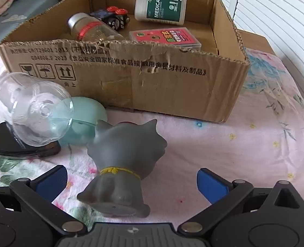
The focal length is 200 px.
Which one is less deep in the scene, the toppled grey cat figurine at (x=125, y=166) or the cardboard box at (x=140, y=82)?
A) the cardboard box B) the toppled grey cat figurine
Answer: B
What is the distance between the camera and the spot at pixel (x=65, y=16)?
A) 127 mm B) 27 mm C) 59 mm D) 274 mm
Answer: D
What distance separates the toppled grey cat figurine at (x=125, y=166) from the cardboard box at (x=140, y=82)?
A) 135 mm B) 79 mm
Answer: B
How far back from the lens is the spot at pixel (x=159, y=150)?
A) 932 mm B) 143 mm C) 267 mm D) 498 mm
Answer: B
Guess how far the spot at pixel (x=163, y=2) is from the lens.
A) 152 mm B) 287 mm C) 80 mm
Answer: B
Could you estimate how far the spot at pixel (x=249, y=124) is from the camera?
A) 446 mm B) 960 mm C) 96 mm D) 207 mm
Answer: D
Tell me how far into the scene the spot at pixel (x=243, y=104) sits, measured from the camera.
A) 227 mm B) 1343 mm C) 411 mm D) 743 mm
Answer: A
